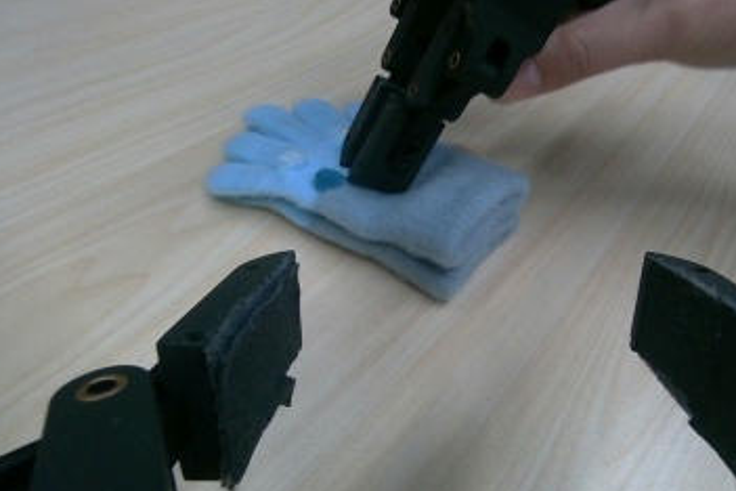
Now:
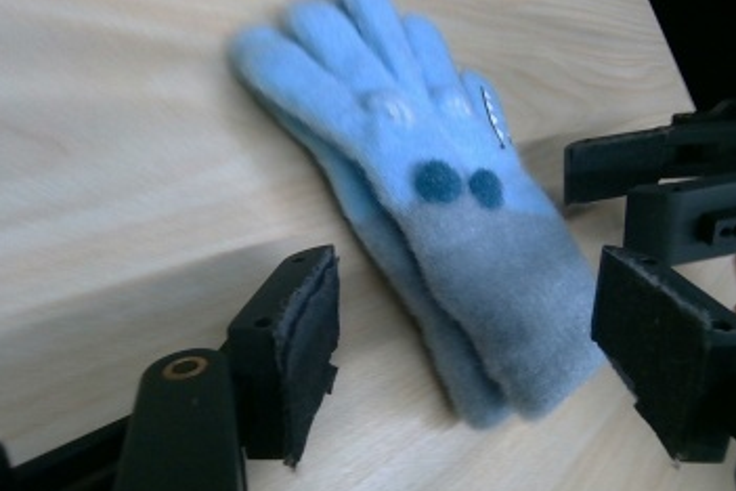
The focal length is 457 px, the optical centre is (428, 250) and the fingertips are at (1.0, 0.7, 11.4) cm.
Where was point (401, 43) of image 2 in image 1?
[290, 122]
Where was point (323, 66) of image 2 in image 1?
[247, 162]
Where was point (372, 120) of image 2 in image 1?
[277, 171]
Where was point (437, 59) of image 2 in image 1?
[322, 115]
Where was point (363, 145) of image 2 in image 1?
[279, 186]
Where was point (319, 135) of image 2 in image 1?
[257, 196]
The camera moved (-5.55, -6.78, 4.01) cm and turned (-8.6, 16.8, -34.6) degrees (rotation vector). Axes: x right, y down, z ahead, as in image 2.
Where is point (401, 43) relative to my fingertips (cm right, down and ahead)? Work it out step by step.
In image 1: (290, 122)
Lens distortion: small
Without the rotation = (290, 122) rotated by (8.6, -16.8, 34.6) degrees = (264, -85)
Disparity in x = 264 - 401 = -137 px
Pixels from centre = 264 - 428 = -164 px
Depth = (focal length * move right - pixels from centre * move ahead) / disparity = (457 * (-5.55) - (-164) * 4.01) / (-137) = (-2536.35 - (-657.64)) / (-137) = -1878.71 / (-137) = 13.7 cm
Right of the camera = (x - centre x) * depth / focal length = (401 - 428) * 13.7 / 457 = -0.8 cm
Down from the camera = (y - centre y) * depth / focal length = (43 - 250) * 13.7 / 457 = -6.2 cm
From the fingertips = (right, down, depth) - fingertips = (-0.8, -6.2, 13.7) - (1.0, 0.7, 11.4) = (-1.8, -6.9, 2.3) cm
If I closed now, would that point be between the fingertips? no
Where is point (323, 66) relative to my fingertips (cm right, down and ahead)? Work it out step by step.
In image 1: (247, 162)
Lens distortion: small
Without the rotation = (247, 162) rotated by (8.6, -16.8, 34.6) degrees = (189, -83)
Disparity in y = -83 - 66 = -149 px
Pixels from centre = -83 - 250 = -333 px
Depth = (focal length * move down - pixels from centre * move ahead) / disparity = (457 * (-6.78) - (-333) * 4.01) / (-149) = (-3098.46 - (-1335.33)) / (-149) = -1763.13 / (-149) = 11.8 cm
Right of the camera = (x - centre x) * depth / focal length = (323 - 428) * 11.8 / 457 = -2.7 cm
Down from the camera = (y - centre y) * depth / focal length = (66 - 250) * 11.8 / 457 = -4.8 cm
From the fingertips = (right, down, depth) - fingertips = (-2.7, -4.8, 11.8) - (1.0, 0.7, 11.4) = (-3.7, -5.5, 0.4) cm
If I closed now, would that point be between the fingertips? no
